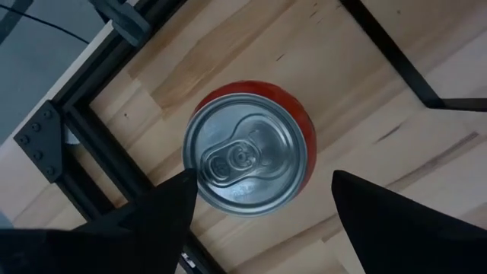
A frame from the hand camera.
1. Give the straight-line distance between the red can near column 245, row 153 and the tool tip.
(A) 1.9 cm
(B) 4.9 cm
(C) 3.1 cm
A
